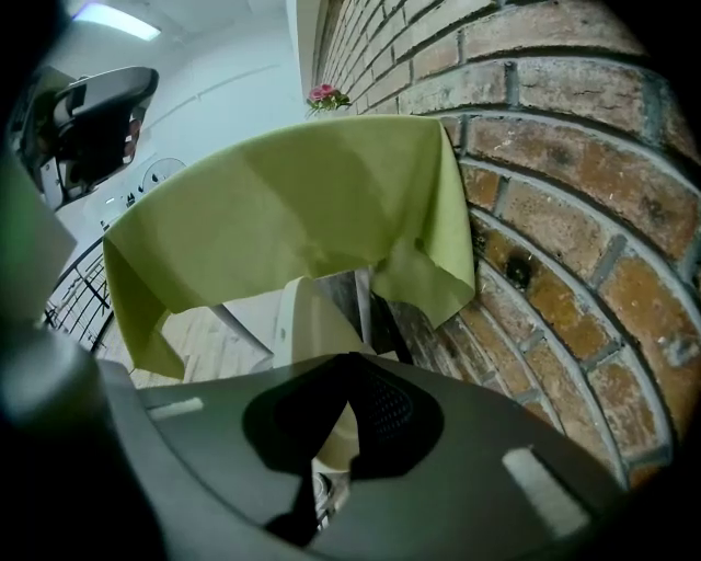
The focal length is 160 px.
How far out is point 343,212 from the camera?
21.6 centimetres

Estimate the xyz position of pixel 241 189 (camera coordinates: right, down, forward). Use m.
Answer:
(-0.133, -0.104, 0.169)

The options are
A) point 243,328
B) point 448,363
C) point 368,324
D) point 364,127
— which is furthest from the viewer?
point 368,324

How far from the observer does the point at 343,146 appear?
0.168 m

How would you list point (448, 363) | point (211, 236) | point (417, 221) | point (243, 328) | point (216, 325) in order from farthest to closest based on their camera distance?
point (216, 325), point (243, 328), point (448, 363), point (417, 221), point (211, 236)

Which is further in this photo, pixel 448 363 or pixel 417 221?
pixel 448 363

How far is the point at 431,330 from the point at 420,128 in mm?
398

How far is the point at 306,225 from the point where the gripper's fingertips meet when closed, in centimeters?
16.9

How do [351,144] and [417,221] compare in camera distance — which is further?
[417,221]

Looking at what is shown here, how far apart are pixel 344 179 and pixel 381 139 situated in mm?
69

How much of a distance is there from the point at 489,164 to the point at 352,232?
0.632 feet

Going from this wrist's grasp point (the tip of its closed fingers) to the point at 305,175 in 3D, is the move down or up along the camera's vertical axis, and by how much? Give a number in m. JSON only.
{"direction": "up", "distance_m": 0.171}

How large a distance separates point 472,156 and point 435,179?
6.0 centimetres

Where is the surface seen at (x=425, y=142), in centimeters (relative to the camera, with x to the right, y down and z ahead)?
(10.0, -17.5, 17.6)

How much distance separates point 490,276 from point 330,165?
244 mm

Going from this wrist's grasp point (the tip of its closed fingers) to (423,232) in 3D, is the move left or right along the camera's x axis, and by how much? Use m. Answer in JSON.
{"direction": "right", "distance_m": 0.124}

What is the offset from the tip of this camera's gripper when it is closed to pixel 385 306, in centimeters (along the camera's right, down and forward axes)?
(17.2, 10.0, 66.1)

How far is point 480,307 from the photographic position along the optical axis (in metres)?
0.202

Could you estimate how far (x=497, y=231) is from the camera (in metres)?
0.150

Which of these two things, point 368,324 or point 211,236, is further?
point 368,324

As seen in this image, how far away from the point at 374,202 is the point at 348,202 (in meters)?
0.035

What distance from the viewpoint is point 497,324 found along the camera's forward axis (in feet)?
0.564

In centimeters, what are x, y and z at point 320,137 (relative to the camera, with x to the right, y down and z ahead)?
(-3.4, -15.6, 15.7)

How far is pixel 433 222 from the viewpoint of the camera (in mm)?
219

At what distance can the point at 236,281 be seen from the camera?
0.224 m

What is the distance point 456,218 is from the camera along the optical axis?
184 millimetres

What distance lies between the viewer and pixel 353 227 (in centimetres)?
23.1
